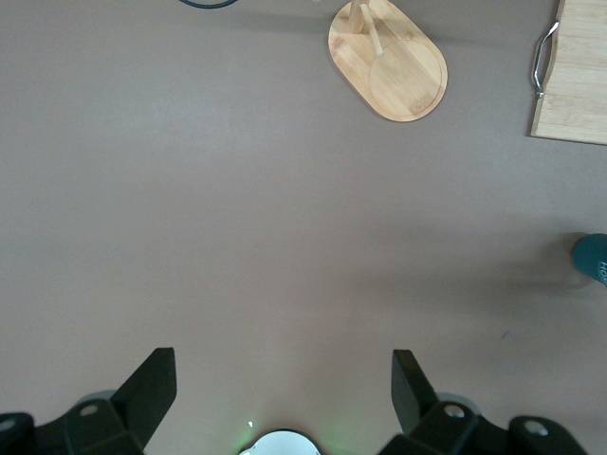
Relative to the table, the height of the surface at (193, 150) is 0.0 in.
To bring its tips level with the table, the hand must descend 19.7 in.
